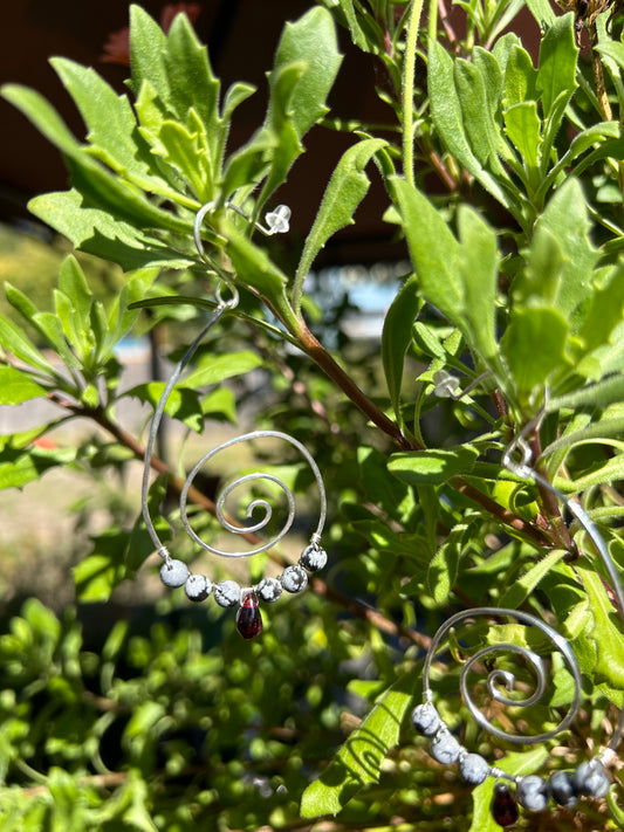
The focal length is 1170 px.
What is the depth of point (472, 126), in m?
0.191
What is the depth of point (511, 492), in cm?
19.1
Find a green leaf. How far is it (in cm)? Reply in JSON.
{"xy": [453, 266], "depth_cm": 16.0}
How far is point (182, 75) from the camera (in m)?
0.171
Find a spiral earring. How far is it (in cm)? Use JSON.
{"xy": [173, 564], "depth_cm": 19.6}
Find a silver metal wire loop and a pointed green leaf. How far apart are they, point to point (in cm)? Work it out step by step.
Silver metal wire loop: pixel (507, 674), depth ≈ 18.3 cm
Pointed green leaf: pixel (456, 121), depth ≈ 19.1 cm
Offset in the image plane ≈ 8.9 cm
Depth offset = 19.1 - 18.3 = 0.8 cm
Straight-line distance = √(offset in the image plane² + depth offset²) = √(8.9² + 0.8²) = 8.9 cm
